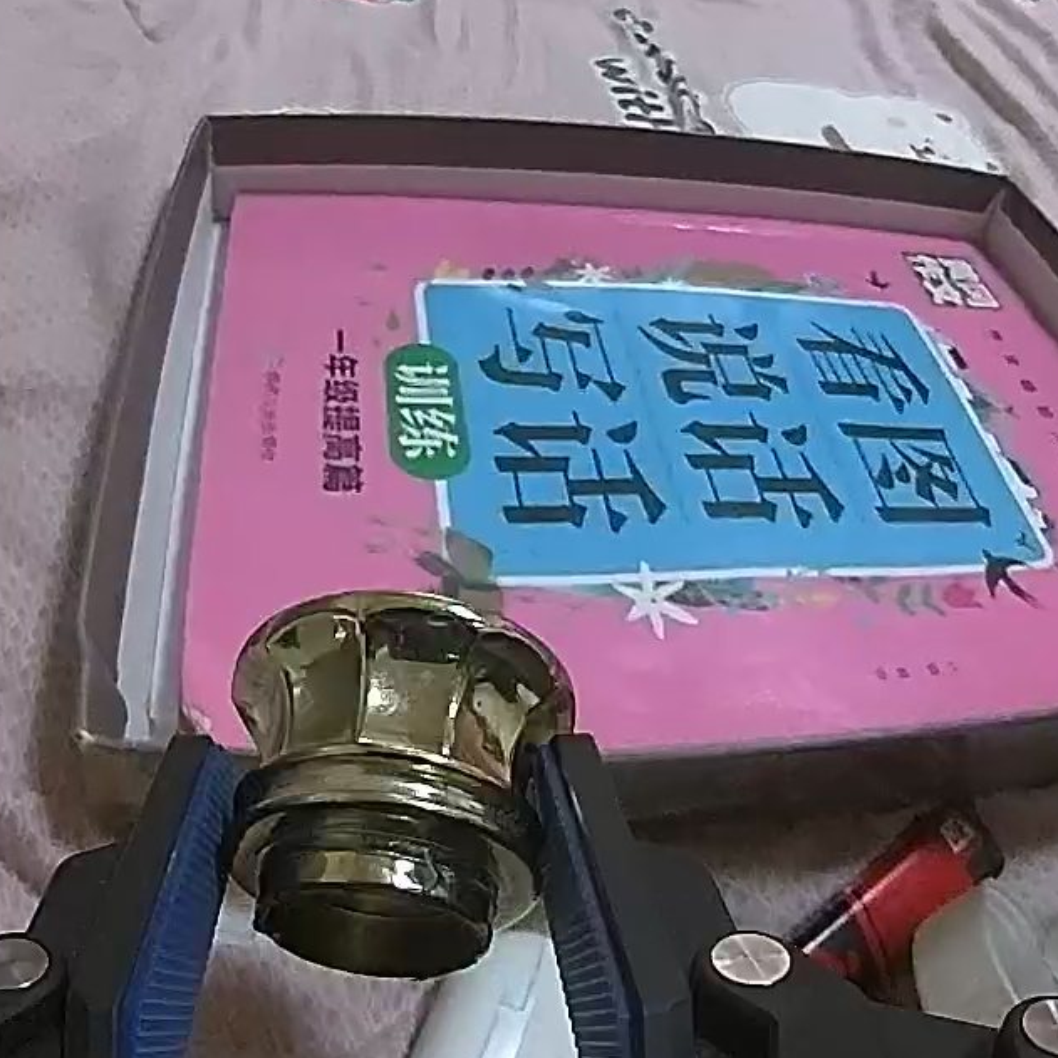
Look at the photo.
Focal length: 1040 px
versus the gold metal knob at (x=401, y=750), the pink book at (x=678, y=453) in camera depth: farther
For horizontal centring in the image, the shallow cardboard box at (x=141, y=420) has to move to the right.
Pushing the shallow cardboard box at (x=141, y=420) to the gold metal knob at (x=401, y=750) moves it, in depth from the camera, closer
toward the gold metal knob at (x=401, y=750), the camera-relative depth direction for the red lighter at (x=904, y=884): closer
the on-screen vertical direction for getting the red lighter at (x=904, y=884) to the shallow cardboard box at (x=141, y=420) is up
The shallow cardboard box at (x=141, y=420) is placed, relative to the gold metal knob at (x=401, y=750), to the left in this shot.
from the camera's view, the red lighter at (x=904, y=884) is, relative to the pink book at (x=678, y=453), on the right.
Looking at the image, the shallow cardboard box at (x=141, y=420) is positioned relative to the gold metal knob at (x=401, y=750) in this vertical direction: up.
